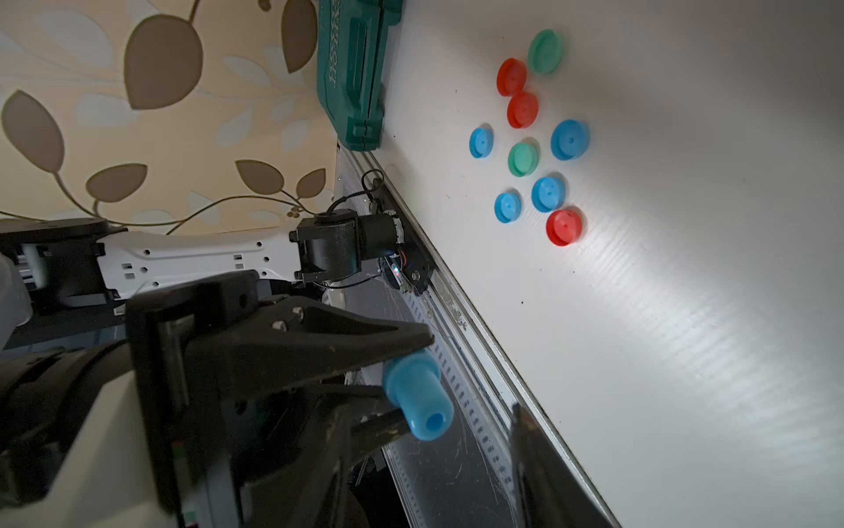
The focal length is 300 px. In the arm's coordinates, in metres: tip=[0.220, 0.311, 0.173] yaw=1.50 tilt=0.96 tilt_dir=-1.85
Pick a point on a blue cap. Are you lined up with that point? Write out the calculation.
Blue cap: pixel (569, 138)
Where the gripper would land if it went straight down: (646, 298)
Gap right in the picture ≈ -0.064 m
Gap up in the picture ≈ 0.092 m
Picture right, in the arm's axes = (cos(yaw), sin(yaw)) = (cos(1.50), sin(1.50)) = (0.071, 0.997)
Picture up, in the arm's axes = (-sin(yaw), cos(yaw)) = (-0.997, 0.071)
Move = gap right · picture right + gap up · picture up = -0.064 · (0.071, 0.997) + 0.092 · (-0.997, 0.071) = (-0.096, -0.057) m
Target = tip + move = (0.220, 0.311) + (-0.096, -0.057) = (0.124, 0.254) m
Length of the move = √((-0.096)² + (-0.057)²) = 0.112 m
Lined up (within 0.02 m)? 0.112 ≥ 0.02, so no
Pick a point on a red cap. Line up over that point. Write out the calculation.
Red cap: pixel (511, 72)
Where the gripper would land if it went straight down: (646, 298)
Gap right in the picture ≈ -0.119 m
Gap up in the picture ≈ 0.141 m
Picture right, in the arm's axes = (cos(yaw), sin(yaw)) = (cos(1.50), sin(1.50)) = (0.071, 0.997)
Picture up, in the arm's axes = (-sin(yaw), cos(yaw)) = (-0.997, 0.071)
Move = gap right · picture right + gap up · picture up = -0.119 · (0.071, 0.997) + 0.141 · (-0.997, 0.071) = (-0.149, -0.109) m
Target = tip + move = (0.220, 0.311) + (-0.149, -0.109) = (0.071, 0.202) m
Length of the move = √((-0.149)² + (-0.109)²) = 0.185 m
Lined up already (within 0.02 m)? 0.185 ≥ 0.02, so no
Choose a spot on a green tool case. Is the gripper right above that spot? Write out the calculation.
Green tool case: pixel (356, 23)
Where the gripper would land if it went straight down: (646, 298)
Gap right in the picture ≈ -0.344 m
Gap up in the picture ≈ 0.231 m
Picture right, in the arm's axes = (cos(yaw), sin(yaw)) = (cos(1.50), sin(1.50)) = (0.071, 0.997)
Picture up, in the arm's axes = (-sin(yaw), cos(yaw)) = (-0.997, 0.071)
Move = gap right · picture right + gap up · picture up = -0.344 · (0.071, 0.997) + 0.231 · (-0.997, 0.071) = (-0.255, -0.327) m
Target = tip + move = (0.220, 0.311) + (-0.255, -0.327) = (-0.035, -0.016) m
Length of the move = √((-0.255)² + (-0.327)²) = 0.415 m
Lined up (within 0.02 m)? 0.415 ≥ 0.02, so no
